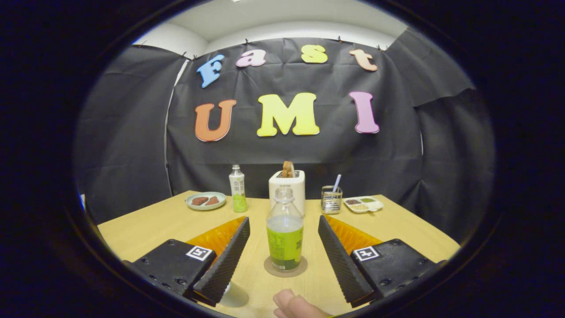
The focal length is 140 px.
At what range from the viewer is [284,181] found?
0.461 meters

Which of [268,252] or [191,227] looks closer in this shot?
[268,252]

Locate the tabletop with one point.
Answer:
(145,227)

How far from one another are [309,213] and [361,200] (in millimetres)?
248

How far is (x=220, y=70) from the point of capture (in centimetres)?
77.6

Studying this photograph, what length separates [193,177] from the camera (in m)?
0.792

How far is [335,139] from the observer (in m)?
0.720

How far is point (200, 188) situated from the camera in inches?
31.31

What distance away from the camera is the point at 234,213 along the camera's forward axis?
0.504 meters

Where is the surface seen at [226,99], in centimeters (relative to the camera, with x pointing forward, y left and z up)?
(77.8, 39.0, 46.5)

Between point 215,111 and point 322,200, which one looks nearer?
point 322,200

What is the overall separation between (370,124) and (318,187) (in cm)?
51.3

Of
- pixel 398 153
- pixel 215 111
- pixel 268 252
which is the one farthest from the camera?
pixel 215 111

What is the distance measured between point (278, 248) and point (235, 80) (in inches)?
40.96

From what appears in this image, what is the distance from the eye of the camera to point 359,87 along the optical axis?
0.692 meters

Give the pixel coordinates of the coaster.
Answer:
(290, 274)

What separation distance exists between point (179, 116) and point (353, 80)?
1.253m

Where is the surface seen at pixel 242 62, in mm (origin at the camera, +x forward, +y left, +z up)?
(761, 330, 847)

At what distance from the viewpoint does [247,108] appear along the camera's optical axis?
76.6 cm
